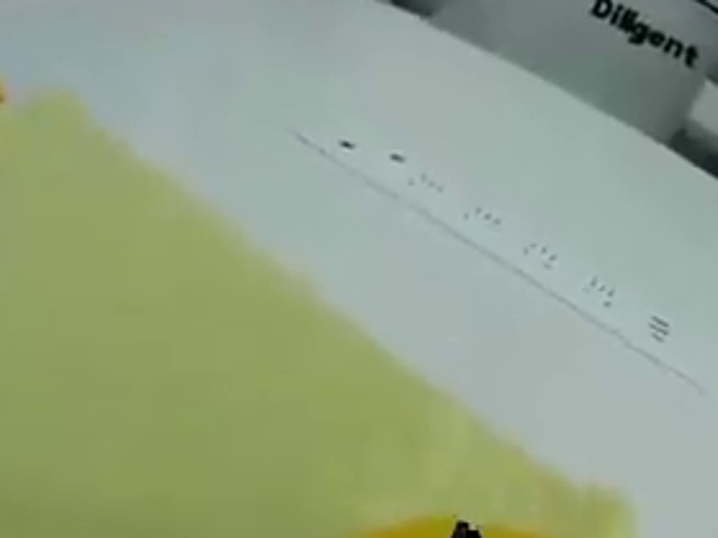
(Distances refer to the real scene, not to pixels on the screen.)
distance between the spot at (x=454, y=55) and the spot at (x=261, y=225): 0.565 m
the spot at (x=261, y=225) depth from viewpoint: 0.257 m
foreground pick, the spot at (x=451, y=338) vs the spot at (x=400, y=490): the spot at (x=400, y=490)
Euclidean the spot at (x=379, y=392)–the spot at (x=400, y=490): 0.039 m
excess range of the spot at (x=454, y=55) relative to the spot at (x=564, y=451): 0.523 m
camera proximity the spot at (x=379, y=392) vs the spot at (x=155, y=52): the spot at (x=379, y=392)
the spot at (x=155, y=52) ↔ the spot at (x=451, y=338) distance: 0.349 m
